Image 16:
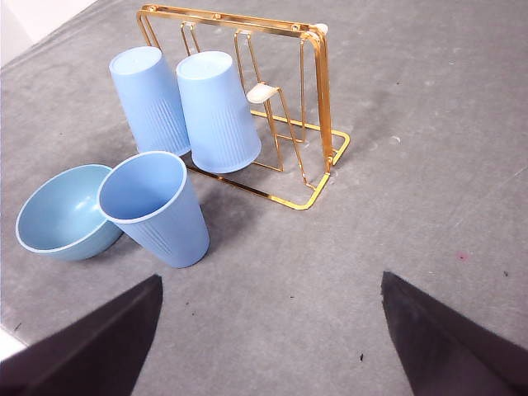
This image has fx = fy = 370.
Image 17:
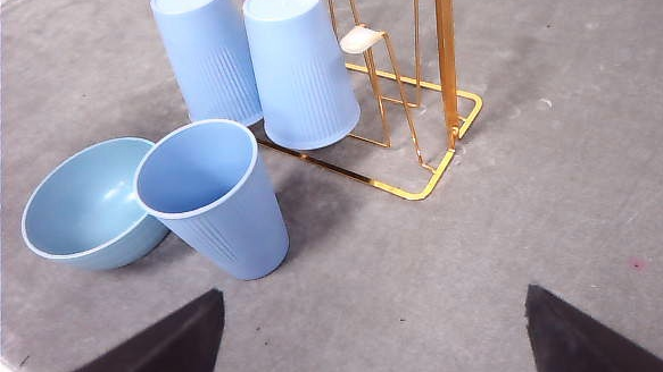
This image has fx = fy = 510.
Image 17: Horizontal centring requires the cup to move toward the right.
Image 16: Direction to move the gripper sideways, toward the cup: left.
